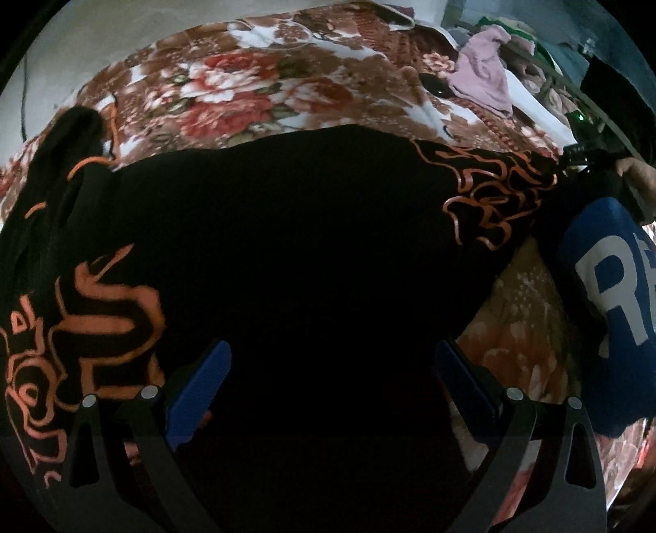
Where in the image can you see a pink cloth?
(484, 78)

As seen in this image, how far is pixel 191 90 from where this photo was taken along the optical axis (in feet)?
0.967

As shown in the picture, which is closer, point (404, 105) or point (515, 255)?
point (515, 255)

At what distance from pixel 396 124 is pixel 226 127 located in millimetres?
225

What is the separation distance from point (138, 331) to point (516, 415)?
0.651 ft

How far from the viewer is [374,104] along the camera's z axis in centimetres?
31.7

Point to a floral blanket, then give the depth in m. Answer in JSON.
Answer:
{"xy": [254, 86], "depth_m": 0.314}

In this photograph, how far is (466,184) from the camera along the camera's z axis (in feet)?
0.753

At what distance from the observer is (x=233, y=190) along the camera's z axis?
18.4 centimetres

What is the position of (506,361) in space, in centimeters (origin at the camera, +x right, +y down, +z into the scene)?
(14.2, 7.3, 15.8)

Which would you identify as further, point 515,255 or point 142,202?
point 515,255

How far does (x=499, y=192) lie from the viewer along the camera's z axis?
238 millimetres

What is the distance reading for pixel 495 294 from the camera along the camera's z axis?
0.611ft

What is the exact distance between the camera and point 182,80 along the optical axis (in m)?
0.295

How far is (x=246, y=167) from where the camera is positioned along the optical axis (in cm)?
19.5

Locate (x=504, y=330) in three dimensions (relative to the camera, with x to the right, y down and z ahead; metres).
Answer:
(0.145, 0.050, 0.171)

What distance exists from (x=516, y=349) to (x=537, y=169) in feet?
1.068

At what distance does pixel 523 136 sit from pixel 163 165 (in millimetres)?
658

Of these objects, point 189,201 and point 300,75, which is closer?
point 189,201
